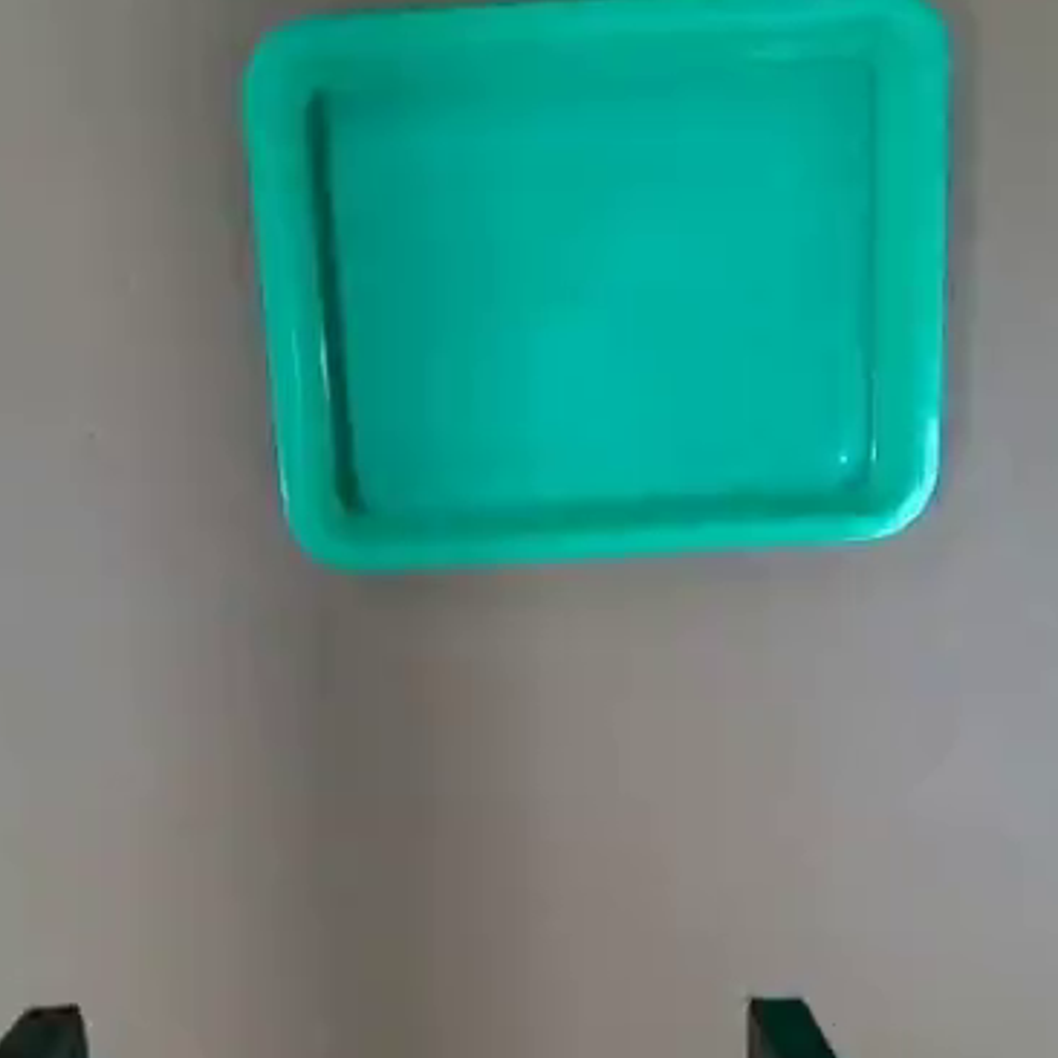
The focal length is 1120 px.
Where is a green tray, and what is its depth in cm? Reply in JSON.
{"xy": [602, 261], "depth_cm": 56.9}
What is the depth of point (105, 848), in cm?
64.5
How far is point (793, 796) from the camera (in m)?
0.63
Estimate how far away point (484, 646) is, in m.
0.61
